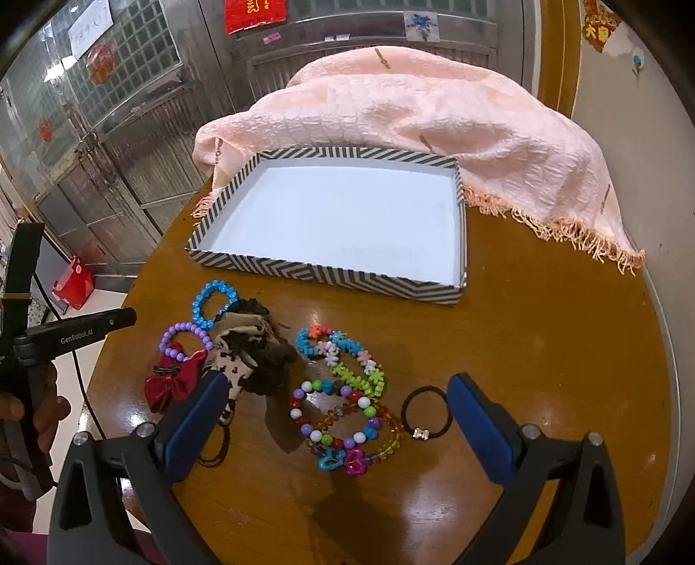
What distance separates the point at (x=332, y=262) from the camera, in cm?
29.4 centimetres
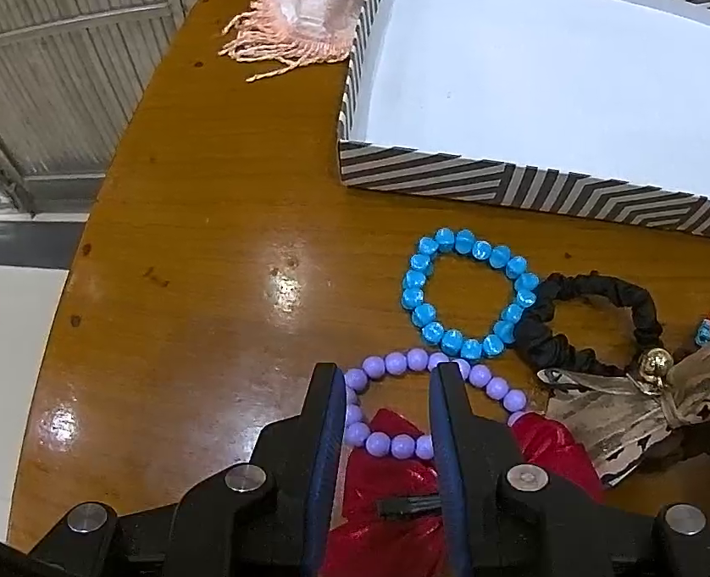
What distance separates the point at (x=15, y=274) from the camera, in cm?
120.1 centimetres
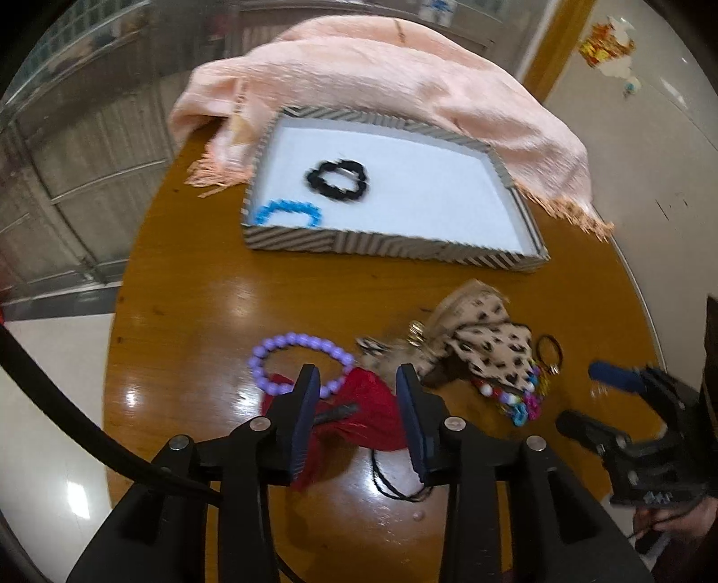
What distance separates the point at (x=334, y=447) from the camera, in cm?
17.9 centimetres
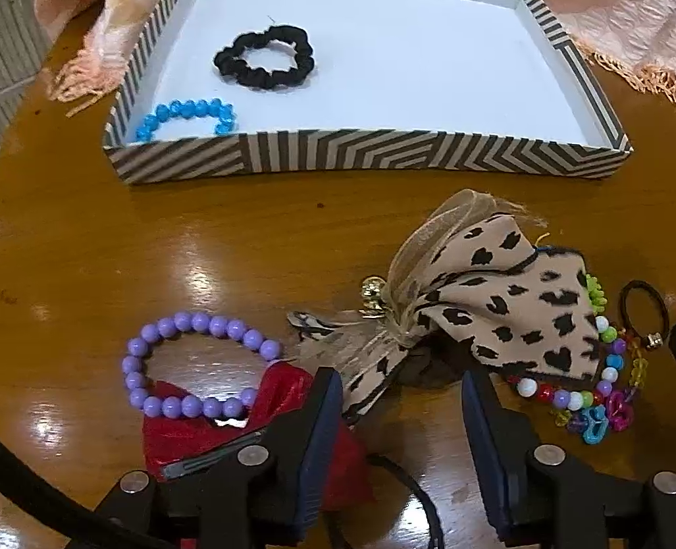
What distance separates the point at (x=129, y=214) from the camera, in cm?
21.0 centimetres
